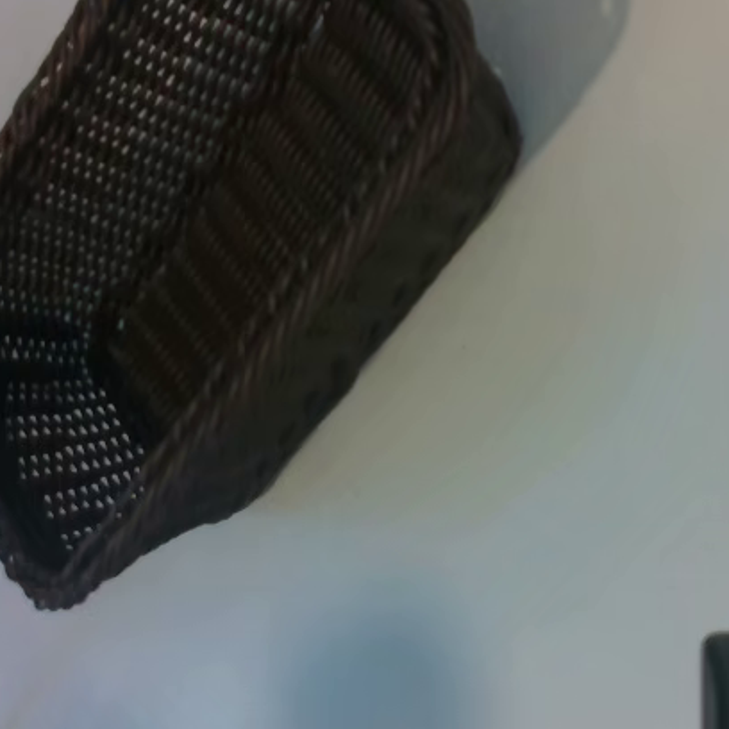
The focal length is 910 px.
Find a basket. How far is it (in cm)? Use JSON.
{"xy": [208, 279], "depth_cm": 47.0}
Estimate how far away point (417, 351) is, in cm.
42.1
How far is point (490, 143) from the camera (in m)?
0.363
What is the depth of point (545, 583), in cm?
36.4
